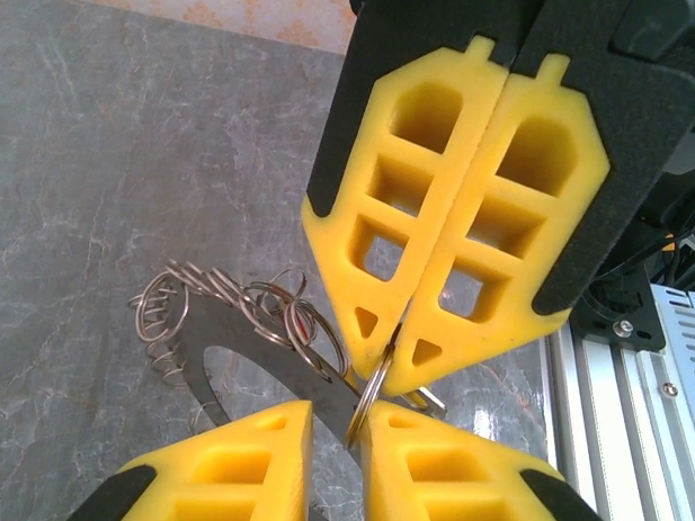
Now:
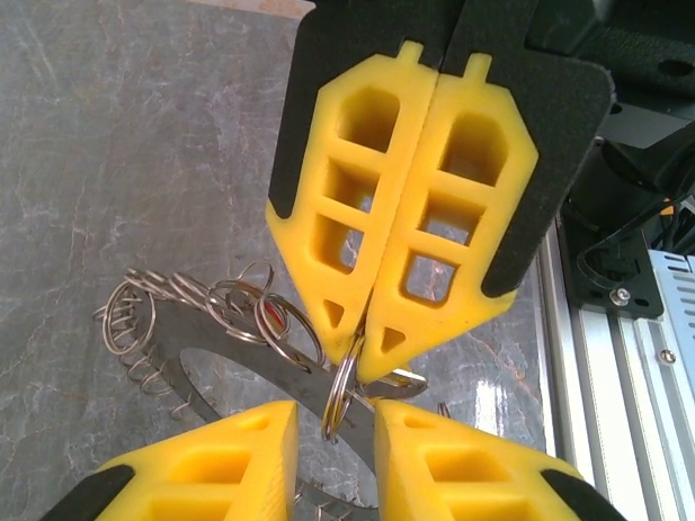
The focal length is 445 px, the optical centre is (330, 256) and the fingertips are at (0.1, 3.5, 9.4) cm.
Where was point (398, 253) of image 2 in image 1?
[443, 262]
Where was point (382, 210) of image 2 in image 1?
[431, 215]
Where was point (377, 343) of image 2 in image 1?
[409, 356]
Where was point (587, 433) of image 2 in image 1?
[590, 462]
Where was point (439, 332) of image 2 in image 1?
[480, 348]
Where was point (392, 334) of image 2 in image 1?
[426, 347]
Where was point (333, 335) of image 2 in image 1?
[363, 345]
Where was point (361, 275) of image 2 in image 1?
[400, 282]
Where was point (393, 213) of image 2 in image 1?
[443, 218]
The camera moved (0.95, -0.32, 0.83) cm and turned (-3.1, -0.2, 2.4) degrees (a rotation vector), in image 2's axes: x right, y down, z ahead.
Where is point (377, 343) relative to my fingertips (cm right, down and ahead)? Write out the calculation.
Same point in image 1: (409, 356)
Lens distortion: small
Corrected for the turn = (409, 356) rotated by (3.1, 0.2, -2.4) degrees = (413, 328)
Shift in x = 413 − 377 = 36 px
Pixels from centre = 413 − 330 = 83 px
Depth = (focal length × move right − pixels from centre × move ahead) ÷ shift = (445 × 0.95 − 83 × 0.83) ÷ 36 = (422.75 − 68.89) ÷ 36 = 353.86 ÷ 36 = 9.8 cm
Right of the camera = (x − centre x) × depth ÷ focal length = (377 − 330) × 9.8 ÷ 445 = 1.0 cm
Down from the camera = (y − centre y) × depth ÷ focal length = (343 − 256) × 9.8 ÷ 445 = 1.9 cm
From the fingertips = (right, down, depth) − fingertips = (1.0, 1.9, 9.8) − (0.1, 3.5, 9.4) = (0.9, -1.6, 0.4) cm
Between the fingers? maybe
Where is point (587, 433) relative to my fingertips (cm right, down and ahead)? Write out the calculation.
Same point in image 1: (590, 462)
Lens distortion: small
Corrected for the turn = (590, 462) rotated by (3.1, 0.2, -2.4) degrees = (594, 423)
Shift in y = 423 − 433 = -10 px
Pixels from centre = 423 − 256 = 167 px
Depth = (focal length × move down − pixels from centre × move ahead) ÷ shift = (445 × (-0.32) − 167 × 0.83) ÷ (-10) = (-142.4 − 138.61) ÷ (-10) = -281.01 ÷ (-10) = 28.1 cm
Right of the camera ≈ 16.5 cm
Down from the camera ≈ 11.4 cm
From the fingertips = (right, down, depth) − fingertips = (16.5, 11.4, 28.1) − (0.1, 3.5, 9.4) = (16.4, 7.9, 18.7) cm
Between the fingers? no
